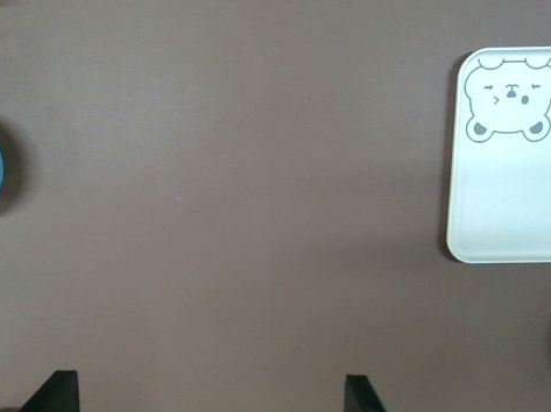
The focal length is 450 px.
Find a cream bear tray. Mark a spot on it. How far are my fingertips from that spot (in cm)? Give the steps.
Where the fingertips would meet: pixel (213, 399), depth ~ 16.4 cm
Cream bear tray: pixel (531, 142), depth ~ 56.2 cm
Ahead = object depth - fingertip depth = 56.2 - 16.4 = 39.8 cm
Right of the fingertips ~ 37.5 cm
Down from the fingertips ~ -17.0 cm
Total distance = sqrt(ahead**2 + right**2 + down**2) = sqrt(39.8**2 + 37.5**2 + (-17.0)**2) = 57.3 cm
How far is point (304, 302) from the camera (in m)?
0.61
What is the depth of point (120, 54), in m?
0.56
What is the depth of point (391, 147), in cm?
57.0
